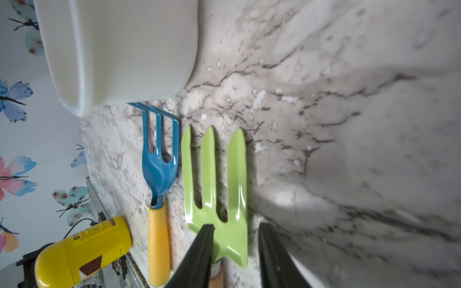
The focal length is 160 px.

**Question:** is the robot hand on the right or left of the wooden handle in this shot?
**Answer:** right

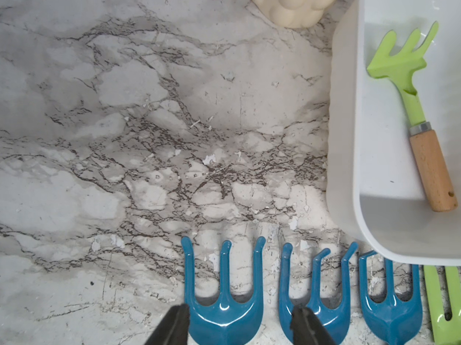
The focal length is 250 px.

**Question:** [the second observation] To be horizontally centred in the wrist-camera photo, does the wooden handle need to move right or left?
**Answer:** left

